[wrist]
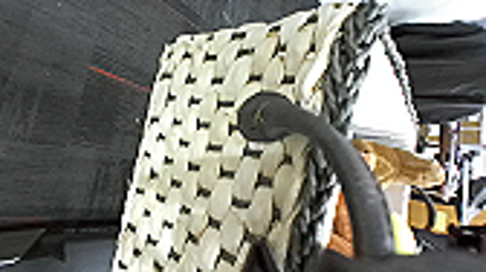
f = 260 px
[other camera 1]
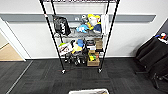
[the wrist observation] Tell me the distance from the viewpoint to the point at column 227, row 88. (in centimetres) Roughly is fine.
Roughly 17 centimeters from the viewpoint.
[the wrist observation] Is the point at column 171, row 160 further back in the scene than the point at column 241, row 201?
Yes
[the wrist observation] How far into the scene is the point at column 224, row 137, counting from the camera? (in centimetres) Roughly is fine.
Around 16 centimeters.
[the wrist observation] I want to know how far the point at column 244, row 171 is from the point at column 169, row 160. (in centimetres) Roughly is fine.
roughly 7 centimeters
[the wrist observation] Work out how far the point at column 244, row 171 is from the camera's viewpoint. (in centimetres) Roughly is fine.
Roughly 14 centimeters from the viewpoint.
